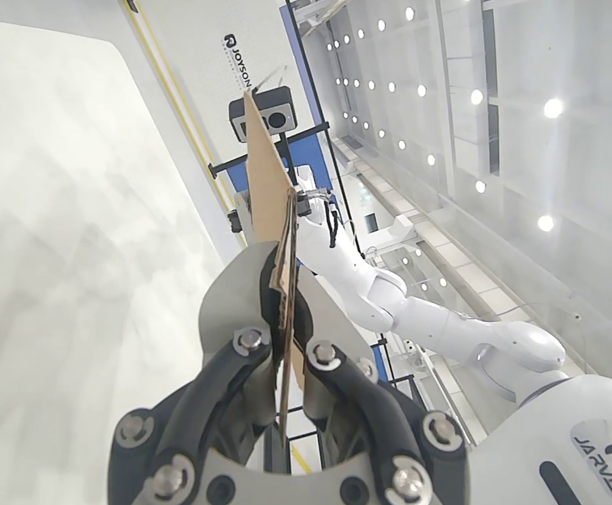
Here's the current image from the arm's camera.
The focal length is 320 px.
How much distance separates the camera from pixel (236, 161)? 2.96m
By what amount is pixel (483, 185) deeper than pixel (123, 2)? 3.00m
Between pixel (98, 68) and pixel (14, 424), which is at greater depth? Pixel (98, 68)
Pixel (14, 424) and pixel (236, 161): distance? 2.99m
Pixel (339, 141) or pixel (29, 281): which one is farther away from the camera? Pixel (339, 141)
Estimate the distance that separates pixel (98, 68) and pixel (29, 281). 0.34m
